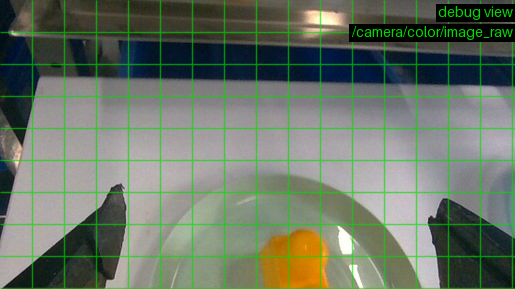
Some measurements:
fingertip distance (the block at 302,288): 12 cm
